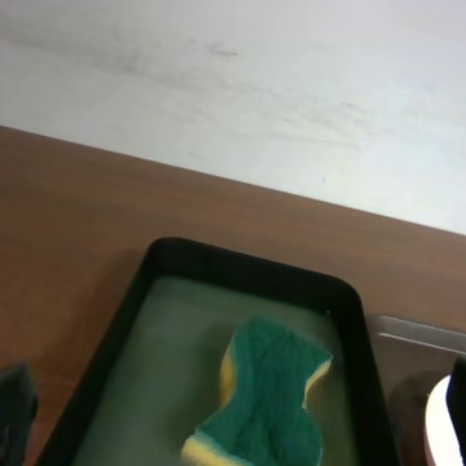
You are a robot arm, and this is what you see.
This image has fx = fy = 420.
Is the fingertip distance to the sponge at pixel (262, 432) shorter than 12 in?
Answer: yes
